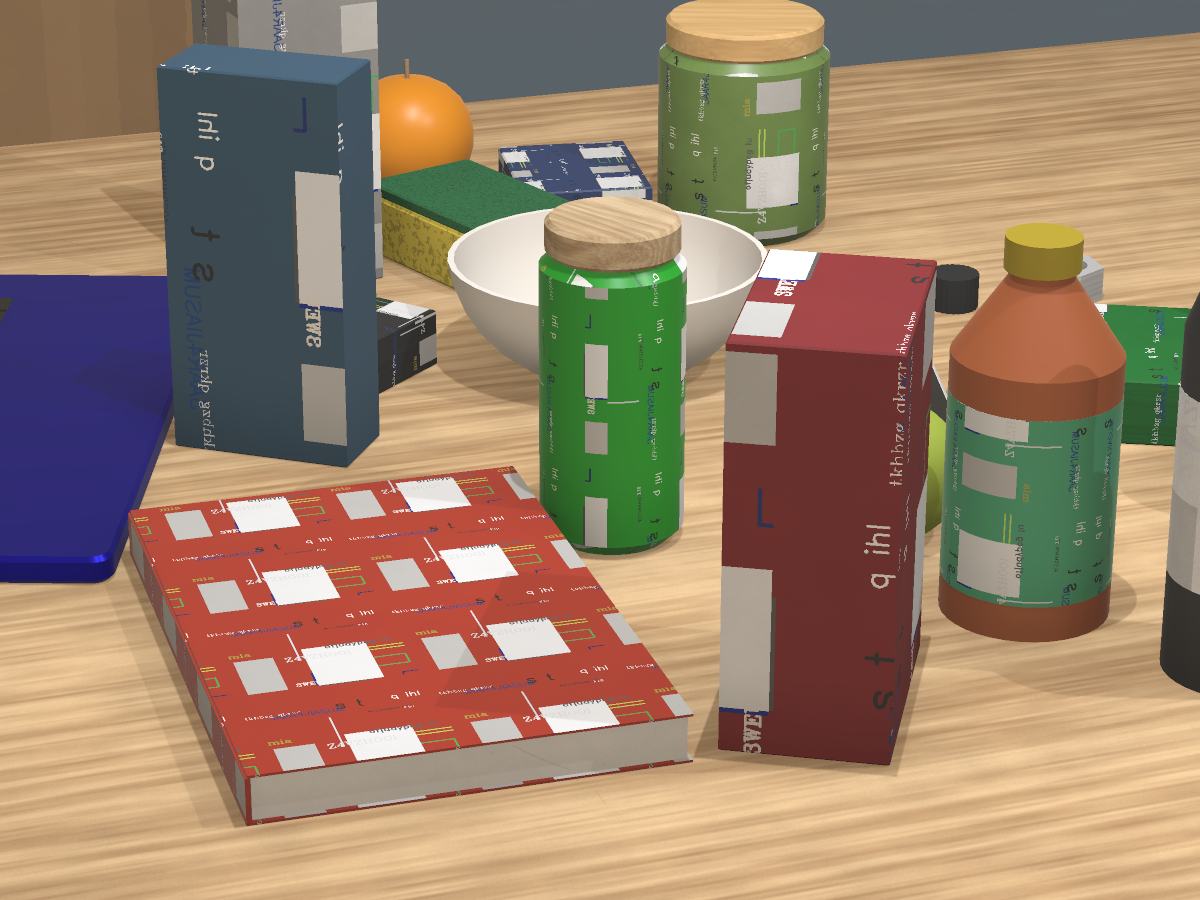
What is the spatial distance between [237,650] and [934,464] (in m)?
0.303

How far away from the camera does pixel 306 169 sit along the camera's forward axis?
140.4 centimetres

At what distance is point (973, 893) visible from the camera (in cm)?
111.5

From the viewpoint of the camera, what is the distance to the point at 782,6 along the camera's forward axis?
68.39 inches

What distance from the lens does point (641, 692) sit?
1.209m

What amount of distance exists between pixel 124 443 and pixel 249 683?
261mm

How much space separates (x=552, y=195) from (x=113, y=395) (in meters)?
0.289

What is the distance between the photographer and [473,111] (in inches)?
76.85

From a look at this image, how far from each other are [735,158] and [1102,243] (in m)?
0.200

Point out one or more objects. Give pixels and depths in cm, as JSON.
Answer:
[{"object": "bottle", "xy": [1032, 450], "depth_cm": 126.2}, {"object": "jar", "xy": [745, 115], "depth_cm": 169.4}]

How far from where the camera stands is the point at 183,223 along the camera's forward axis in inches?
56.39

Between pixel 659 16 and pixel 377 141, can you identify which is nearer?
pixel 377 141

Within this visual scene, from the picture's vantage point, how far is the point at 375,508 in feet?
4.471

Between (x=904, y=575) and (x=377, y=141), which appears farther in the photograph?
(x=377, y=141)

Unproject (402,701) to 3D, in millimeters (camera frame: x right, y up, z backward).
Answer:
(-72, -91, -1202)

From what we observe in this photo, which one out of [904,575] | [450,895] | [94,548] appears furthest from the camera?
[94,548]

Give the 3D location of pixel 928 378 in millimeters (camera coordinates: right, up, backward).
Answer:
(122, 27, -1231)

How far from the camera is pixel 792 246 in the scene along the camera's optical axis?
1.729m
